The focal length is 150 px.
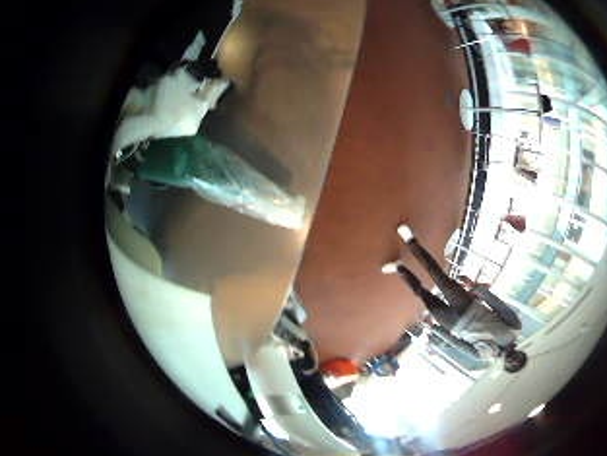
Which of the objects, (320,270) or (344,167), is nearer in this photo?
(344,167)

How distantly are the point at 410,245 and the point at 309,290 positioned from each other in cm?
100.7

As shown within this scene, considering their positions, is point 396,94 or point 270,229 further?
point 396,94

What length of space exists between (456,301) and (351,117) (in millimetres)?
1547

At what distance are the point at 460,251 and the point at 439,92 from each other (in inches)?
123.00

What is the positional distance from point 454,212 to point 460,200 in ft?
0.749

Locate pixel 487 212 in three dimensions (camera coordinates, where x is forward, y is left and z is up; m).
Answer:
(1.016, -2.783, 0.088)

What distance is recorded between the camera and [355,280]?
137.5 cm

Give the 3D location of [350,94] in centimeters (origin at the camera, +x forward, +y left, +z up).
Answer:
(65.3, -21.0, 83.8)

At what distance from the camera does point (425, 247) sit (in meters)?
1.493

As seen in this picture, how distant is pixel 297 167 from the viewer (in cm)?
7.8

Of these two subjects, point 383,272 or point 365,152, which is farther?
point 383,272

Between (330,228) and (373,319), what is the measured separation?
5.861 feet

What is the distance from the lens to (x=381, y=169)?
0.915 metres

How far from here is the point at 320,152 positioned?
76 mm

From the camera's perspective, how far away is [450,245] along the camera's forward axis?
5.678 feet

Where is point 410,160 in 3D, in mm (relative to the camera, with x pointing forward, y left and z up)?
(904, -867, 574)

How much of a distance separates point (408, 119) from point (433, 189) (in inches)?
33.65

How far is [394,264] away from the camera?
1313mm

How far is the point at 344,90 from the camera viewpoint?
0.193 ft

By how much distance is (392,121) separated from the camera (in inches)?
29.21
